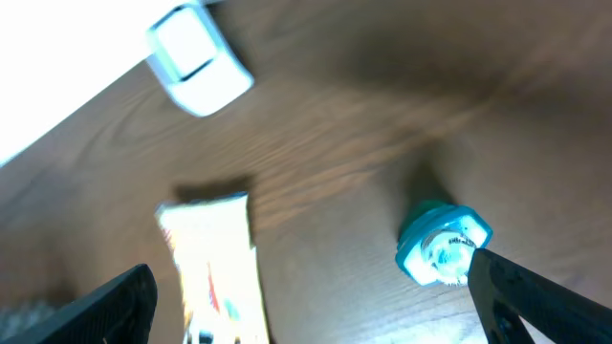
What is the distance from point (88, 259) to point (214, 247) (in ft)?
0.910

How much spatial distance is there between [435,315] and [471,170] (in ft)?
0.541

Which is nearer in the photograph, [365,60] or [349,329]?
[349,329]

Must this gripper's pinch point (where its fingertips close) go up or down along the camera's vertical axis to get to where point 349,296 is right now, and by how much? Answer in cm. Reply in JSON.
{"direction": "down", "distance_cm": 11.5}

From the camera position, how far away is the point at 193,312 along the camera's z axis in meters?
0.405

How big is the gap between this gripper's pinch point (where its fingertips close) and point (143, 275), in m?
0.047

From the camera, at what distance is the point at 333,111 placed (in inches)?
15.89

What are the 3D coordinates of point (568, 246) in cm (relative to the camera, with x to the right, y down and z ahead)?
(26.5, 7.6, 30.7)

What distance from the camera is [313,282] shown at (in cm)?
38.4

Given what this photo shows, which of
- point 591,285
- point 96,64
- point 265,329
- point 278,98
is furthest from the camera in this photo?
point 96,64

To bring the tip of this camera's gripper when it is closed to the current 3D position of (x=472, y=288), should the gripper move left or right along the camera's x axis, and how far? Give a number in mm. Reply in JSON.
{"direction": "right", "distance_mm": 52}

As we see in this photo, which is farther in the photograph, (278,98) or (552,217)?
(278,98)

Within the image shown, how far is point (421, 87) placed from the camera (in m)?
0.373

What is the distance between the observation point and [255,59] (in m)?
0.452

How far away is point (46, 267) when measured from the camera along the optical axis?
20.99 inches

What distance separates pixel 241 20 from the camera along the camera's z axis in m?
0.469

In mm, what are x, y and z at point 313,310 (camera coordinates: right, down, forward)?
(12, 171, 379)

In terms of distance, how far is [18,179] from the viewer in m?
0.588

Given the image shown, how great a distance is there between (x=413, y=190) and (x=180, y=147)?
1.120ft

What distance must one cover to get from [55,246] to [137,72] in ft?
1.093

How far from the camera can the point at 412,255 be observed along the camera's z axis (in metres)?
0.228

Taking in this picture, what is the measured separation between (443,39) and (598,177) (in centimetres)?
21.7

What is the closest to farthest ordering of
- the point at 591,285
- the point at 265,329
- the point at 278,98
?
the point at 591,285, the point at 265,329, the point at 278,98

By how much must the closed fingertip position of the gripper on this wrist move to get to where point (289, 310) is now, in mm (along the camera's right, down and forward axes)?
(-17, 140, 294)

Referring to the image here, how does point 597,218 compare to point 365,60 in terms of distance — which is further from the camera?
point 365,60

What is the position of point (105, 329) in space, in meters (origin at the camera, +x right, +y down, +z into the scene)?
(-0.048, 0.038, 0.074)
